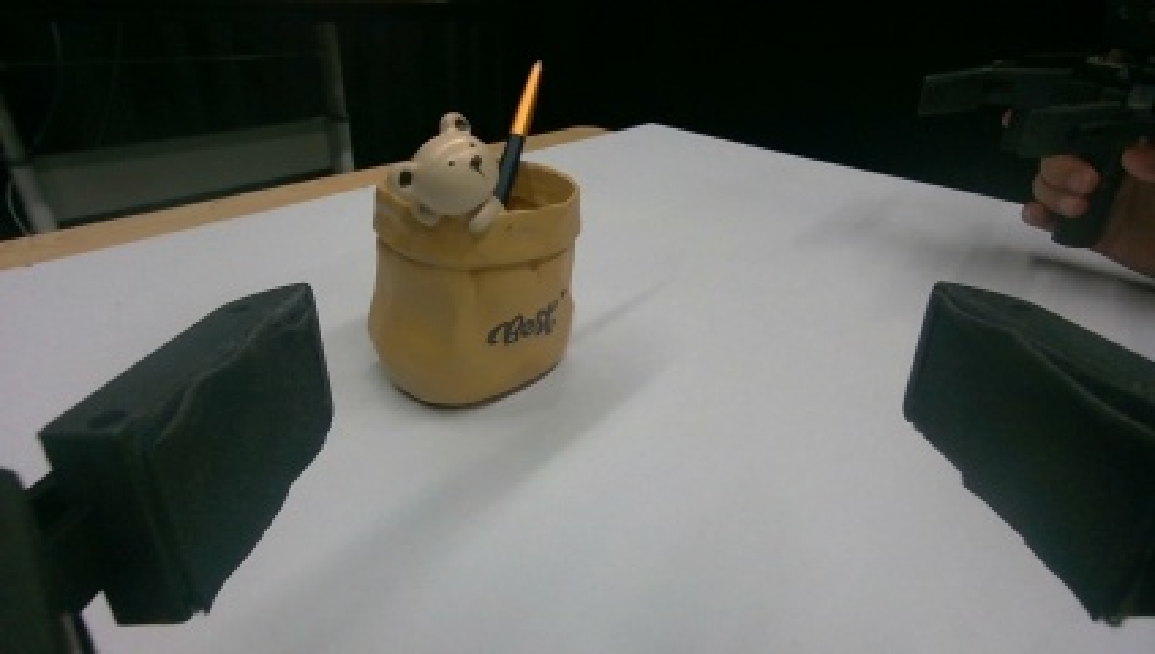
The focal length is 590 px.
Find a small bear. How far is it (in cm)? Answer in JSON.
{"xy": [448, 181], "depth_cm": 17.8}
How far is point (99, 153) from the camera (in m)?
1.430
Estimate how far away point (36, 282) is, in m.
0.289
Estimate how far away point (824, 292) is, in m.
0.347
